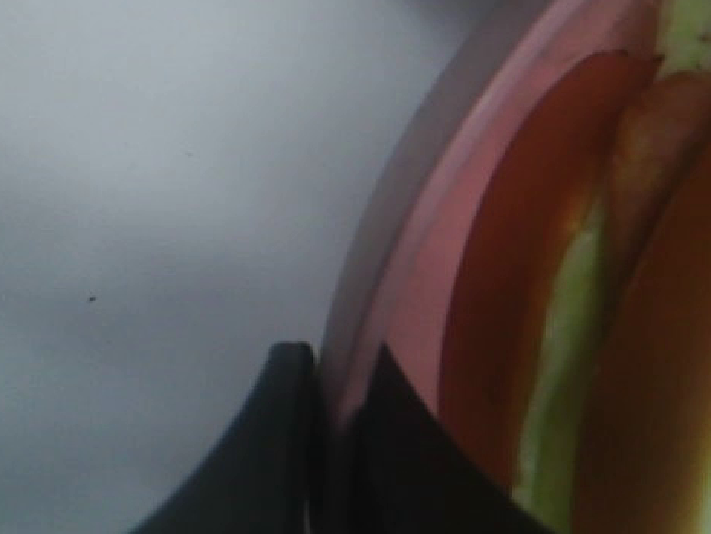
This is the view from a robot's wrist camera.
Which is further into the scene, the surface at (295, 45) or the surface at (526, 46)?
1) the surface at (295, 45) 2) the surface at (526, 46)
-> 1)
In this picture, how far from the camera is the surface at (158, 267)?
1) 2.3 cm 2) 21.9 cm 3) 10.3 cm 4) 4.8 cm
-> 2)
How far is the surface at (526, 46) located from the surface at (158, 267)?
1) 22.8 cm 2) 16.0 cm
-> 2)
